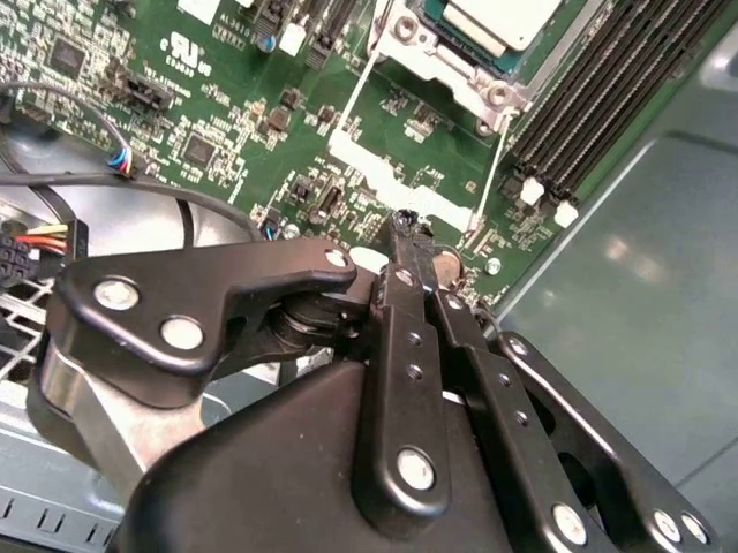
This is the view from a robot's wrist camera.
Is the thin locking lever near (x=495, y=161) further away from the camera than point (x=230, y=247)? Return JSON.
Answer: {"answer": true}
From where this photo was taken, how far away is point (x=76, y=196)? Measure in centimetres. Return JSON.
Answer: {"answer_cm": 21.6}
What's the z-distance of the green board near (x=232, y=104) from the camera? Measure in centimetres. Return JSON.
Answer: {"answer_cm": 18.9}
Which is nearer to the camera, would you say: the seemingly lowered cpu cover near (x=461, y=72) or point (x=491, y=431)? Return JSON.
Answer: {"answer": "point (x=491, y=431)"}
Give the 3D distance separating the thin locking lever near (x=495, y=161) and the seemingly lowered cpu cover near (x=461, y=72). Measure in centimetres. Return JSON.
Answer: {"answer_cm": 4.3}
